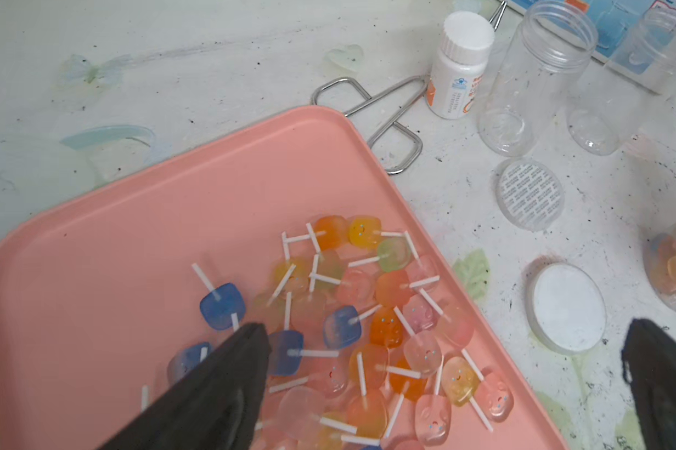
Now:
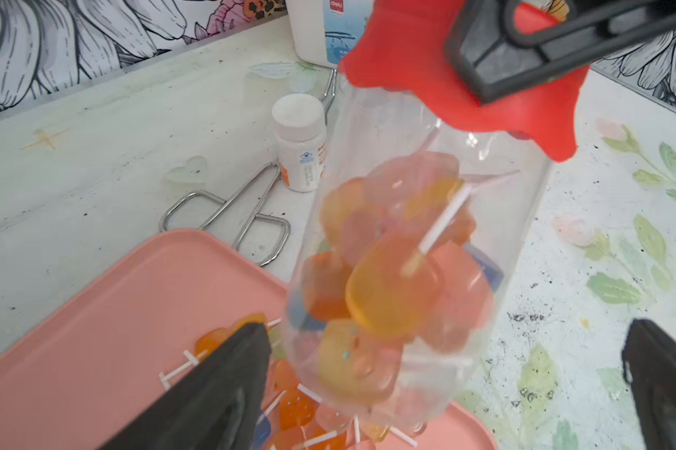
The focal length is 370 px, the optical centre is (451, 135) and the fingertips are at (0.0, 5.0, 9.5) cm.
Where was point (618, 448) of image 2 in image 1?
out of view
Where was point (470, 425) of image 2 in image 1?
[553, 443]
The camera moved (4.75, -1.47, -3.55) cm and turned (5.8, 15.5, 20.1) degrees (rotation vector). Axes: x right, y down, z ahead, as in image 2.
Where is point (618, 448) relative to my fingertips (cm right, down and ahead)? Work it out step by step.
Match in image 1: out of view, so can't triangulate
Depth ≈ 26.0 cm
Right of the camera ≈ 11.8 cm
Down from the camera ≈ 20.7 cm
Offset = (right, down, depth) - fingertips = (11.8, 20.7, 26.0) - (0.0, 5.0, 9.5) = (11.8, 15.7, 16.5) cm
Between the fingers? no
